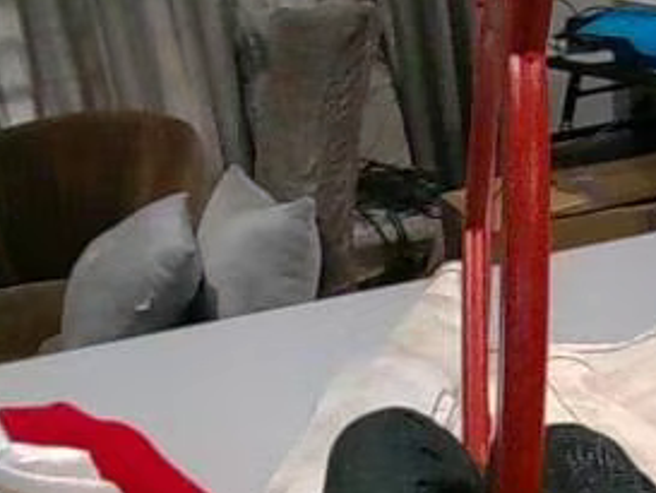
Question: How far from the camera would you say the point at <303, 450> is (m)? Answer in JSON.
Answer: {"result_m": 0.344}

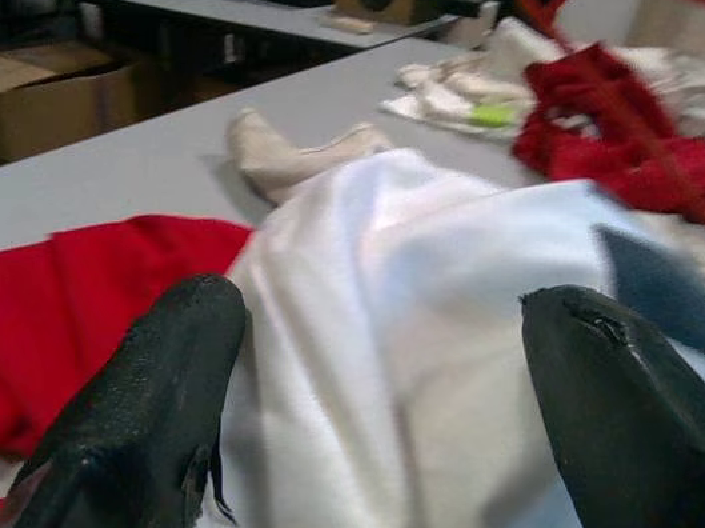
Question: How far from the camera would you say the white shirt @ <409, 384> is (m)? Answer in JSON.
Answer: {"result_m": 0.102}

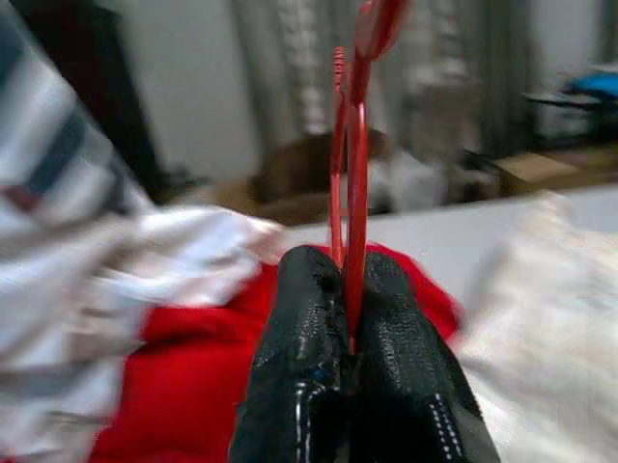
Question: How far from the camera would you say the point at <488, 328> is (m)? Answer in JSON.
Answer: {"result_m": 0.252}

